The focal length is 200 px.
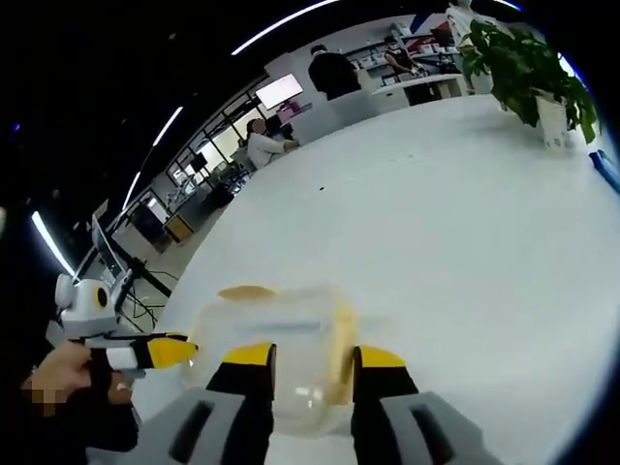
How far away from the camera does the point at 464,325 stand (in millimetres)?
124

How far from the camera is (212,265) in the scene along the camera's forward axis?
0.46 m

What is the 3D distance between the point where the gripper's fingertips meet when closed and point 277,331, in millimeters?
99

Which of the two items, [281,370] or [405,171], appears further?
[405,171]

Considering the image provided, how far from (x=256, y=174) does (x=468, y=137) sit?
97.2 centimetres

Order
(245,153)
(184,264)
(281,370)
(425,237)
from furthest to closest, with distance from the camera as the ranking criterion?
(184,264), (245,153), (425,237), (281,370)

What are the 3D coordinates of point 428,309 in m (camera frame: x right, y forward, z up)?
(0.104, 0.154, -0.055)

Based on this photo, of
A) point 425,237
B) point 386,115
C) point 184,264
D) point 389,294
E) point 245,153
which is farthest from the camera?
point 184,264

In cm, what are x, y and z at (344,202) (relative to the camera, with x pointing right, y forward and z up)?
(5.7, 34.6, 7.8)

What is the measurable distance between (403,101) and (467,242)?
104.69 inches

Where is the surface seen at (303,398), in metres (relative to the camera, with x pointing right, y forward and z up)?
(-0.007, 0.141, -0.130)

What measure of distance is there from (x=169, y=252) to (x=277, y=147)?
4.30 m

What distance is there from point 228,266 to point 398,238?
339 millimetres

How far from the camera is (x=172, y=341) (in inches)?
5.67

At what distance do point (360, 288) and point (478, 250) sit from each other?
0.444 ft

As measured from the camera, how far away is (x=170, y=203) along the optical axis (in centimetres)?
405.4

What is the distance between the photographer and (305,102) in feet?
11.58

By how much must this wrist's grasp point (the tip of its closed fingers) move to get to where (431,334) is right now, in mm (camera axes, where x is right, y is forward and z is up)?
(88, 10, -17)

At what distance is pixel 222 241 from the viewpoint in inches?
21.31

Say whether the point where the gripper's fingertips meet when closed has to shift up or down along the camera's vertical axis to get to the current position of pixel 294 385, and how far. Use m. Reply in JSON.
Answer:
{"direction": "down", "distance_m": 0.068}

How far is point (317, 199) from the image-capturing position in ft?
1.34

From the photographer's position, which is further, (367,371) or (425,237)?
(425,237)

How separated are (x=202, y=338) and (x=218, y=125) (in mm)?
5835

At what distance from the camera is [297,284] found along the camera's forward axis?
10.41 inches

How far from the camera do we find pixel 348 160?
485 millimetres

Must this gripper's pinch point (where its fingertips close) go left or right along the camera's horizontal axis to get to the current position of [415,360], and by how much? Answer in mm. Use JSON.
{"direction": "right", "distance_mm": 72}

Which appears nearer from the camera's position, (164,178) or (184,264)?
(184,264)
